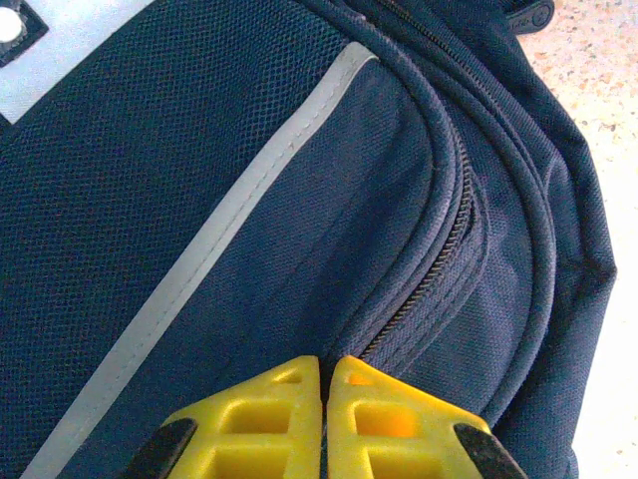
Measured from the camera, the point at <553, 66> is 17.6cm away.
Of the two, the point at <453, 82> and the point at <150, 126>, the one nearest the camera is the point at <150, 126>.
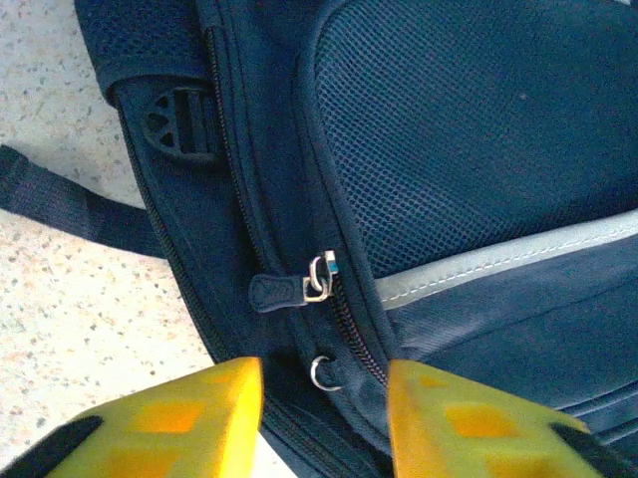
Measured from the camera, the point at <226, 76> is 14.0cm away.
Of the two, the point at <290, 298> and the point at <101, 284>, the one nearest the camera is the point at <290, 298>.
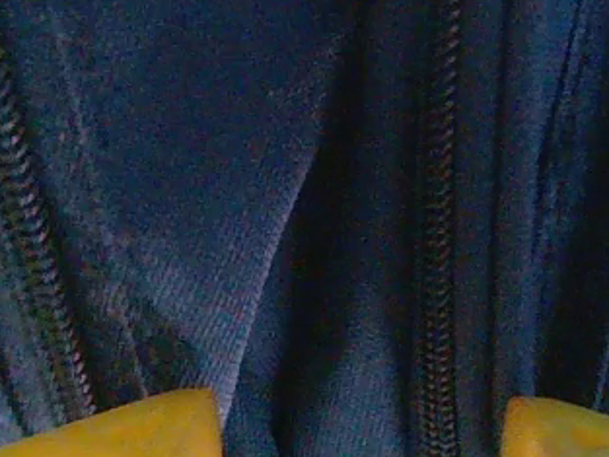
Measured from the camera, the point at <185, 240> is 9.3cm away.
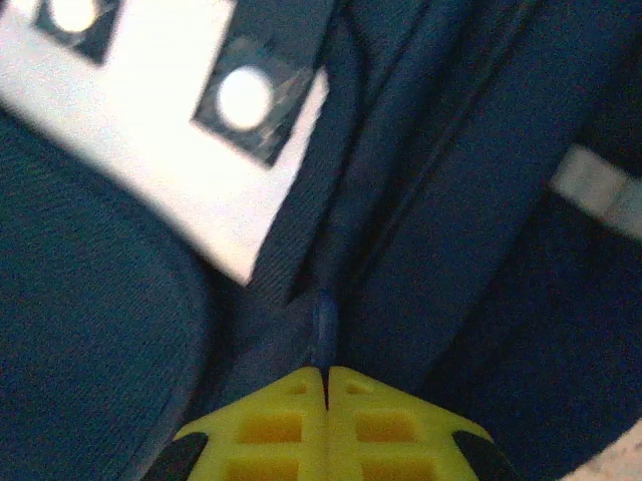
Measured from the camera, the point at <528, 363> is 9.2cm away.
